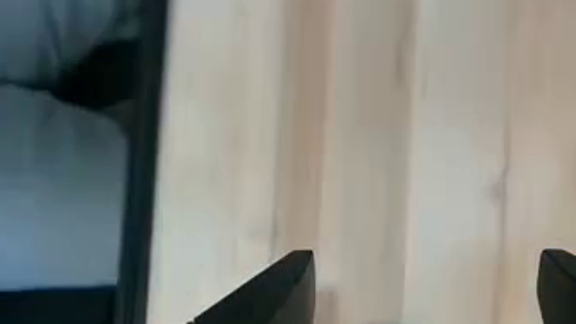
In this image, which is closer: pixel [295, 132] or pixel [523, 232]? Pixel [523, 232]
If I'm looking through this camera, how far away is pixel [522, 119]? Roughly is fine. ~240mm
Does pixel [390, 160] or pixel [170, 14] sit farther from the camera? Pixel [170, 14]
